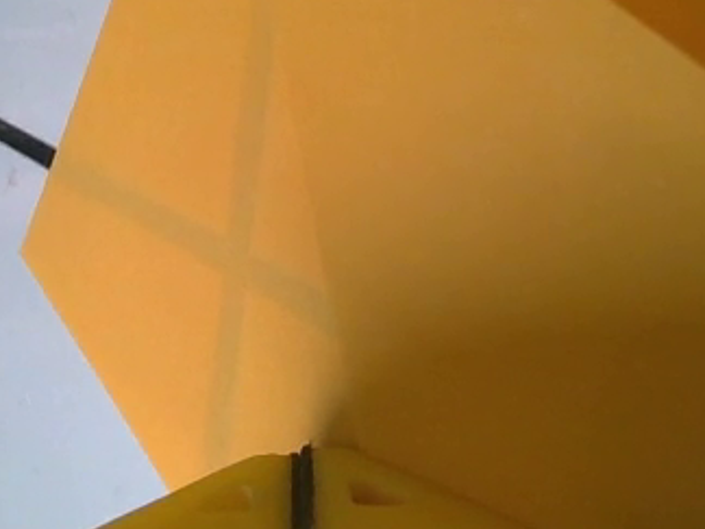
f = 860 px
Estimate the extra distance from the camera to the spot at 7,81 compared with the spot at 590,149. Roughly 6.1 centimetres.
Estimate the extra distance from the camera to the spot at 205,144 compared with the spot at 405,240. Roughly 2.0 centimetres.
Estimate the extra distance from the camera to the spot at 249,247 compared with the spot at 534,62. Roughly 3.1 centimetres.
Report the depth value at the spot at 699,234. Roughly 6.1 centimetres.
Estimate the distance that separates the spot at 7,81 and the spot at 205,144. Roughly 4.7 centimetres.
